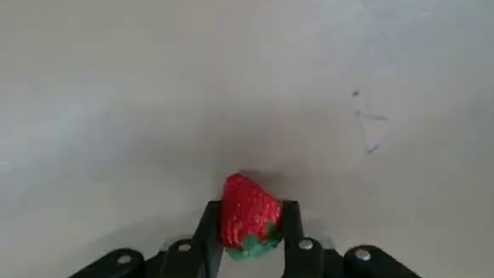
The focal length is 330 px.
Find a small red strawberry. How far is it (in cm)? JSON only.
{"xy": [249, 214], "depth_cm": 14.1}
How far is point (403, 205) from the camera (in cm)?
16.1
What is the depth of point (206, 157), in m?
0.160
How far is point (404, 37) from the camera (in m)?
0.156
